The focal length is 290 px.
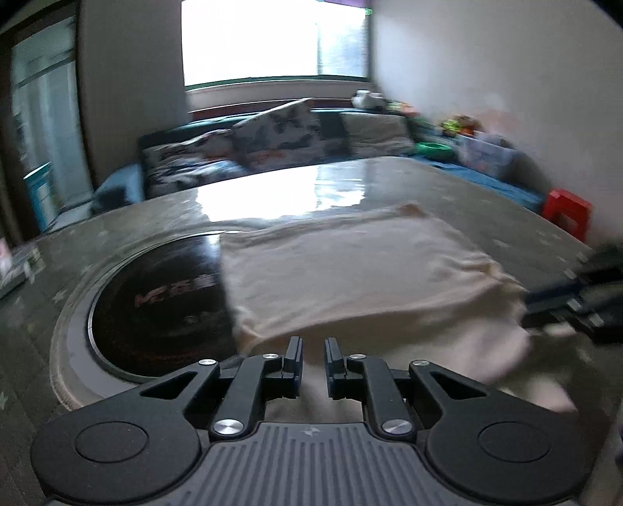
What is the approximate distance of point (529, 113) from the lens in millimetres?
1387

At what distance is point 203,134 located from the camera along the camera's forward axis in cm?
174.6

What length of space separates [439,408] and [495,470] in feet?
0.086

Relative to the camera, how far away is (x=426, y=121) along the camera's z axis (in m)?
2.351

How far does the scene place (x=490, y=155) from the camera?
1.656m

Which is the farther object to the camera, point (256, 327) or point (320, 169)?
point (320, 169)

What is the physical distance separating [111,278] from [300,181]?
0.391m

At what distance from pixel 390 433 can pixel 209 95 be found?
9.449 feet

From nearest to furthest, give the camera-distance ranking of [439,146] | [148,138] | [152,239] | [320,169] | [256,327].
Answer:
[256,327], [152,239], [320,169], [148,138], [439,146]

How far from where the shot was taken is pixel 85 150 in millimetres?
1469

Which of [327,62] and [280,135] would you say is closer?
[280,135]

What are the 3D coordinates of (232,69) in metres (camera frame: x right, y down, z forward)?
(-0.779, -1.999, 2.223)

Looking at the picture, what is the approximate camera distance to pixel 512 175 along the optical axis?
1.709 metres

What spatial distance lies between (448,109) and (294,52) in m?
1.639

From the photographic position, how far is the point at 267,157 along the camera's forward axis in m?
1.867

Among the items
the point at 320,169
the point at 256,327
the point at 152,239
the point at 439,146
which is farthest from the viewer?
the point at 439,146

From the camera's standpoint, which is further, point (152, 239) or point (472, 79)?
point (472, 79)

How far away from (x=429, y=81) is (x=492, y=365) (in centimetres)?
285.5

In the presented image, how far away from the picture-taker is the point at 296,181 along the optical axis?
555 mm

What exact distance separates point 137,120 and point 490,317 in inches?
88.08

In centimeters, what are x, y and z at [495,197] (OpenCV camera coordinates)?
(37.9, -15.9, 50.0)

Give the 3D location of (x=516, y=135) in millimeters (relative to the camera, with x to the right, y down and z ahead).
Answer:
(1523, -1037, 1572)

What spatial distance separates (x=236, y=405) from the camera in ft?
0.235
